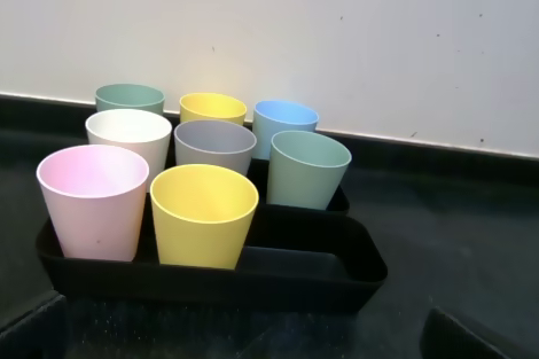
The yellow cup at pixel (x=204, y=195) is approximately 69 millimetres in width.
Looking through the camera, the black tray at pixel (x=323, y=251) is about 364 millimetres away.
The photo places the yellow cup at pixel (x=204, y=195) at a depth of 319 millimetres.
